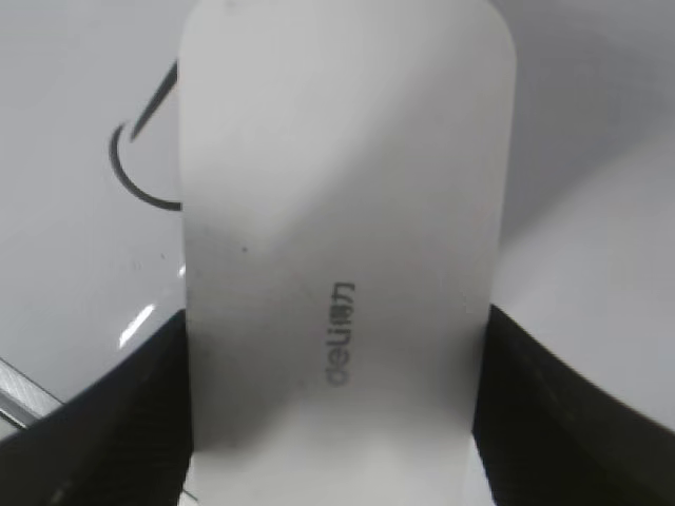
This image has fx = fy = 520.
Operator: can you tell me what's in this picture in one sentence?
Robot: a white rounded block with deli branding sits between two dark gripper fingers, in front of a pale surface with some dark curved marks on it.
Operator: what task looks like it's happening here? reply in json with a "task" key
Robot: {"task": "holding a white eraser-like block over a pale surface with dark marks, maybe to wipe them off"}
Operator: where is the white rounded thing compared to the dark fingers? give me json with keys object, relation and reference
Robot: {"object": "white rounded block", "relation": "between", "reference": "two dark gripper fingers"}
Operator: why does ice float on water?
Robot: ice is less dense than liquid water, so it floats.
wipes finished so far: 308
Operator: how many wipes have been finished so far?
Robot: 308 wipes
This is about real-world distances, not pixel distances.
Operator: Can you measure point <393, 166> to point <51, 371>?
Robot: 18.2 cm
